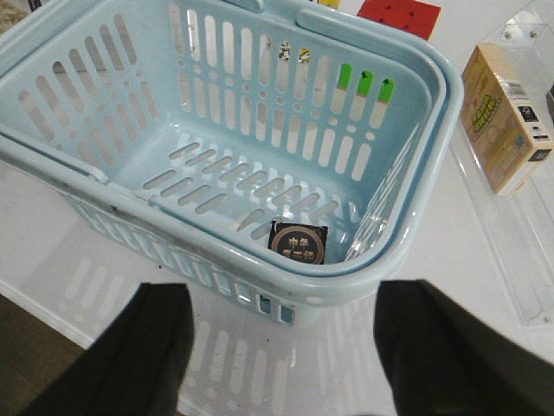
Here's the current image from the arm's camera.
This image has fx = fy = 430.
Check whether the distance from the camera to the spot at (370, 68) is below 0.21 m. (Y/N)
N

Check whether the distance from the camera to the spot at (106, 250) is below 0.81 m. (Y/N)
Y

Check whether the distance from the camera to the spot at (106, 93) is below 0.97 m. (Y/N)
Y

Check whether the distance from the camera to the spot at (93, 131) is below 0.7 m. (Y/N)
Y

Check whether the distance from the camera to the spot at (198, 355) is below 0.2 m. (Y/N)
N

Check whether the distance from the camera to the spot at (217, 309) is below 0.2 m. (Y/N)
N

